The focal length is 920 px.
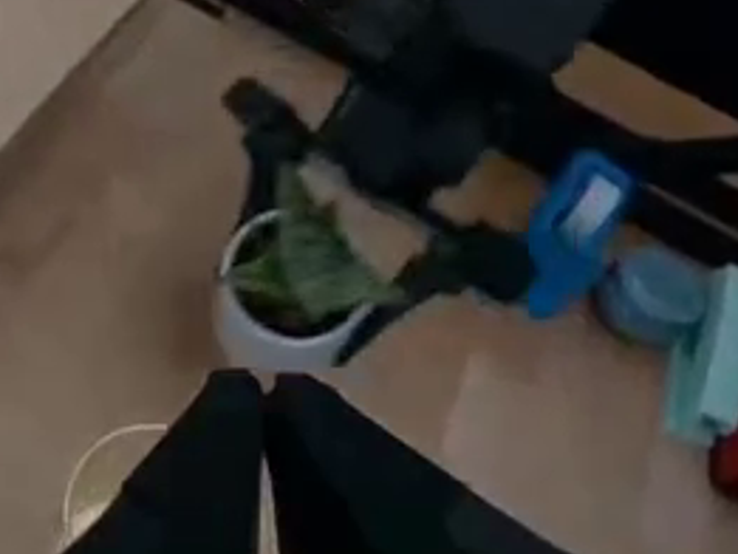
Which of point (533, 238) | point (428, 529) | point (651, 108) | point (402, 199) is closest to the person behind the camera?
point (428, 529)

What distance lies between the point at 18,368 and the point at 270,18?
357mm

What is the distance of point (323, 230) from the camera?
1.513ft

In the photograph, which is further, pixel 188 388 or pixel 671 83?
pixel 671 83

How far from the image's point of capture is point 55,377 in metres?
0.493

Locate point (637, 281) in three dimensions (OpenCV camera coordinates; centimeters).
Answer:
(17.2, 0.2, 65.7)

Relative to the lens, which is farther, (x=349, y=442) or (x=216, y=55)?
(x=216, y=55)

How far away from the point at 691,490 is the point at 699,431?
3.8 cm

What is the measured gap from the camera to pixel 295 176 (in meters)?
0.468

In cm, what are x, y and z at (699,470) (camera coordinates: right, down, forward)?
(20.4, 12.3, 64.1)

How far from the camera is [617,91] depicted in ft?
2.701

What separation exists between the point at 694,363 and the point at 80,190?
0.416 meters

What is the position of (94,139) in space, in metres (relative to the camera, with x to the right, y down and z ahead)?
(-0.184, -0.092, 0.592)

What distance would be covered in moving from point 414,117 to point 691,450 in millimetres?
343

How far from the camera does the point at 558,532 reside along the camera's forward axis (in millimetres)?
575

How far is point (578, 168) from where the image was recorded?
2.190ft

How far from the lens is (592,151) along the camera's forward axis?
0.732m

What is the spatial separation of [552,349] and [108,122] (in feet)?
1.098

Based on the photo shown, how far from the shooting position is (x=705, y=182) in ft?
2.520

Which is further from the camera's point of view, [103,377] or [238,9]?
[238,9]

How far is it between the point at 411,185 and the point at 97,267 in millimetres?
210

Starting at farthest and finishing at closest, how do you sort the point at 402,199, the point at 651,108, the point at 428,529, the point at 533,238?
the point at 651,108, the point at 533,238, the point at 402,199, the point at 428,529

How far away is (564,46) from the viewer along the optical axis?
41.1 centimetres
